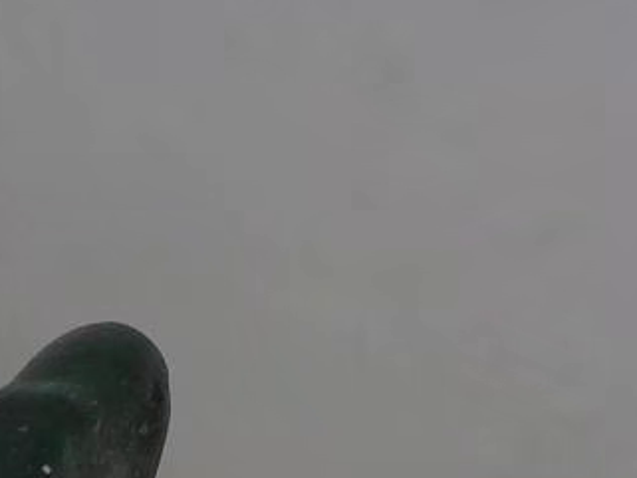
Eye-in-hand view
Range to point (530,264)? No need to be exact. Spell it out.
Answer:
two hundred ninety-five millimetres
how much further back is point (151,60) compared to point (16,467)
No need to be exact. Spell it out.
Answer:
one hundred ninety-nine millimetres
the depth at point (54,471)? No need to be exact. Spell it out.
Answer:
sixty-nine millimetres
Give me the range from the camera to point (94,201). No need to be exact. Spell it out.
Answer:
three hundred two millimetres
Distance, point (54,471) to point (530,264)? No need to be exact. Spell it out.
Answer:
two hundred forty-eight millimetres
What's the depth to point (479,395)? No need to be exact. Spell it out.
Answer:
three hundred thirty-nine millimetres
What is the Euclidean distance between point (151,60) and point (16,467)? No need to be exact. Spell it out.
Answer:
two hundred fourteen millimetres
